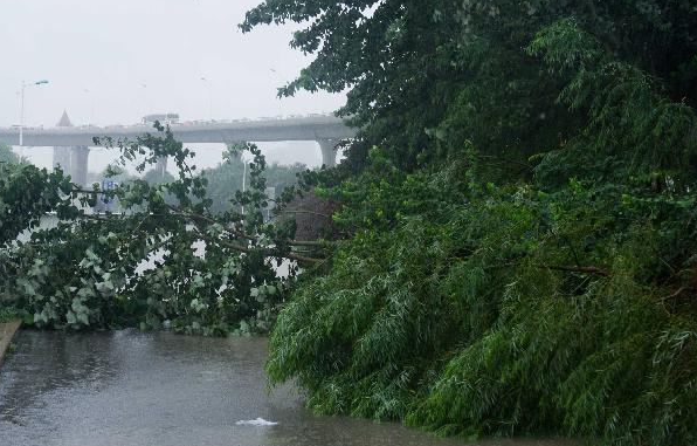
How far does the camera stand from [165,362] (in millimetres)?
12617

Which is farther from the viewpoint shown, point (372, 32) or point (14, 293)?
point (372, 32)

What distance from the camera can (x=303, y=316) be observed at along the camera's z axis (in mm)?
9839

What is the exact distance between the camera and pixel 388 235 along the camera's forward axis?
1128cm

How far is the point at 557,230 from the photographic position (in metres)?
9.33

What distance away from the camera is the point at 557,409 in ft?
26.9

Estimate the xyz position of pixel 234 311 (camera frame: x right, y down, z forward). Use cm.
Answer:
(-156, 122, 1558)

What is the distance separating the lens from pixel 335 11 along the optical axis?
20.5 metres

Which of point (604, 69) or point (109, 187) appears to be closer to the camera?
point (604, 69)

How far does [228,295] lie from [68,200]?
8.94 ft

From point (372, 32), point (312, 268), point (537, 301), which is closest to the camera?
point (537, 301)

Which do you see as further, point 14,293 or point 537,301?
point 14,293

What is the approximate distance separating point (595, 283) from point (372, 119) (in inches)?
512

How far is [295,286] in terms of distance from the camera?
15277 millimetres

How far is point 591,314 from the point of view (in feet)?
26.9

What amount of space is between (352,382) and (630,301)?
243 centimetres

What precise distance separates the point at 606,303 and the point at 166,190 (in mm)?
9412

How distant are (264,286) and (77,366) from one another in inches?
148

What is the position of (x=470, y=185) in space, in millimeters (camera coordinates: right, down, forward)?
(1261, -386, 11828)

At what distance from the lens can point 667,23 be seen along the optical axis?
55.1 feet

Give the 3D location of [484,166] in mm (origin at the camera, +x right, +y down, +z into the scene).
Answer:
(1624, -670, 13666)

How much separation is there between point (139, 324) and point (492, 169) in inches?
212

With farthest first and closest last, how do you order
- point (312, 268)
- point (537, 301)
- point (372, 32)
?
point (372, 32) > point (312, 268) > point (537, 301)
